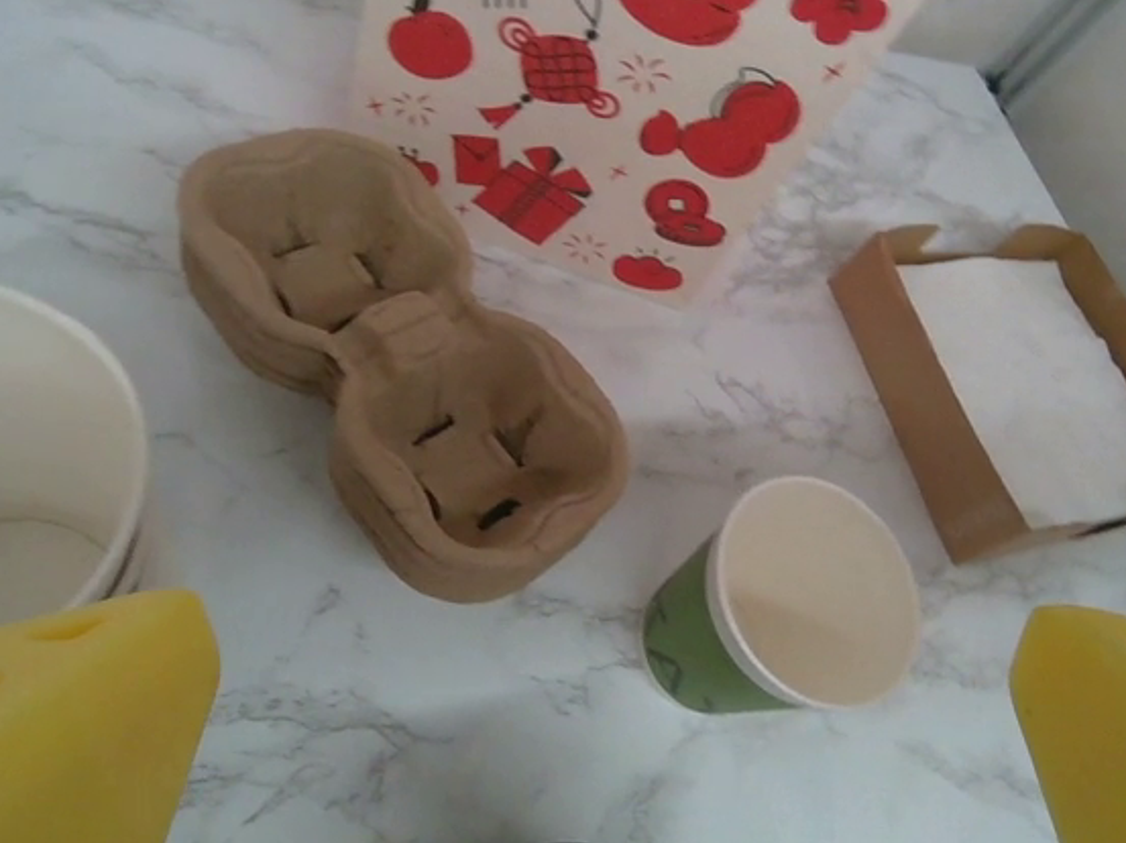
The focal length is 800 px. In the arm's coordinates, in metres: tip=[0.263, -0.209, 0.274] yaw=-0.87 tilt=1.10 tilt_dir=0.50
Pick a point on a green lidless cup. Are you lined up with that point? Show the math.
Green lidless cup: at (789, 609)
Going straight down, the gripper lands at: (358, 796)
Offset right in the image ≈ 0.159 m
Offset up in the image ≈ 0.075 m
Image right, in the arm's axes = (cos(yaw), sin(yaw)) = (cos(-0.87), sin(-0.87)) = (0.645, -0.764)
Image up, in the arm's axes = (-sin(yaw), cos(yaw)) = (0.764, 0.645)
Move = offset right * image right + offset up * image up = 0.159 * (0.645, -0.764) + 0.075 * (0.764, 0.645) = (0.160, -0.073) m
Target = tip + move = (0.263, -0.209) + (0.160, -0.073) = (0.423, -0.282) m
Length of the move = sqrt(0.160^2 + (-0.073)^2) = 0.176 m
Lined up (within 0.02 m)? 0.176 >= 0.02, so no
